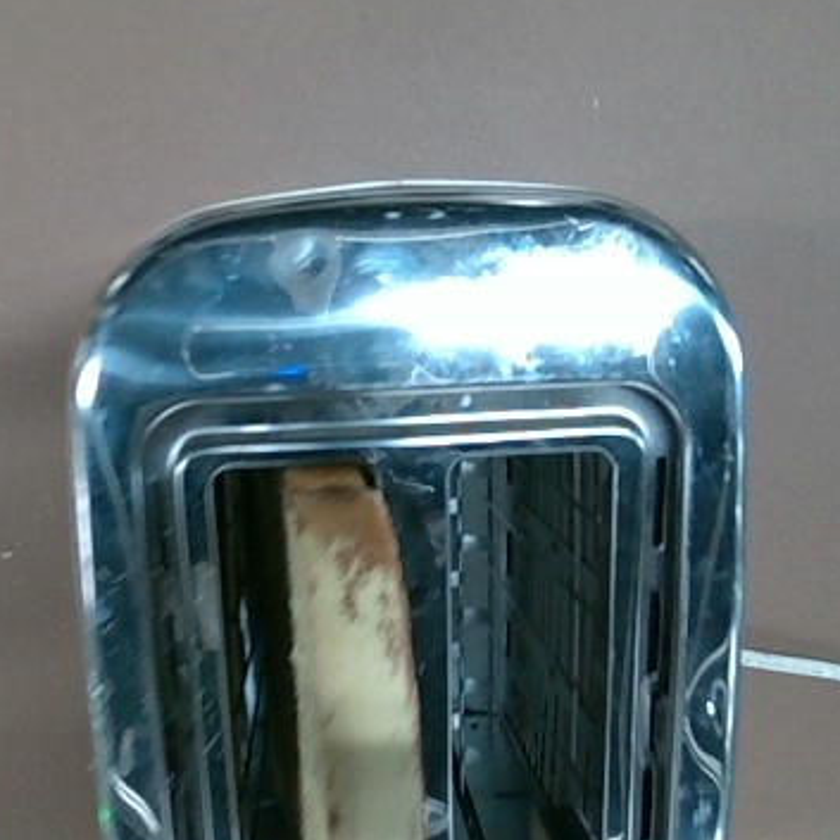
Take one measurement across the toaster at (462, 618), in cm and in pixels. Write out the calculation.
True size: about 15.0 cm
Endpoints: (84, 618), (738, 618)
Size in pixels = 738 - 84 = 654 px
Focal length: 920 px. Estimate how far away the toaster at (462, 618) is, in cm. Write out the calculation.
Distance from the camera = focal length * true size / size in pixels = 920 * 15.0 / 654 = 21.1 cm
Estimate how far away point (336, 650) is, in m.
0.18
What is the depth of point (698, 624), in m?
0.21
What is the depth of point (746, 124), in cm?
36.0
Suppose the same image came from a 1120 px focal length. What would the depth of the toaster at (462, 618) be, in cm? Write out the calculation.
Distance from the camera = focal length * true size / size in pixels = 1120 * 15.0 / 654 = 25.7 cm
